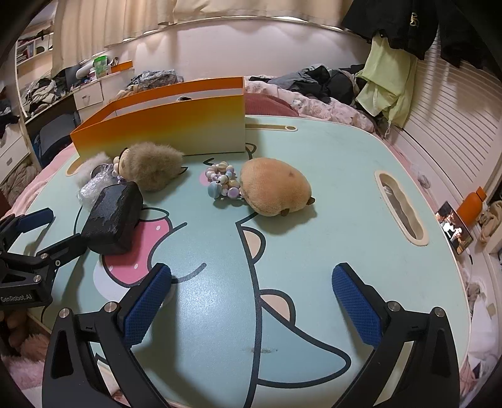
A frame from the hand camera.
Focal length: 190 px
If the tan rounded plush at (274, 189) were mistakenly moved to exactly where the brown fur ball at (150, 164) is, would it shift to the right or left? Left
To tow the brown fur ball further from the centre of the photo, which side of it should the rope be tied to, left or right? Left
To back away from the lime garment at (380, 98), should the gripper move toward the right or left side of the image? Left
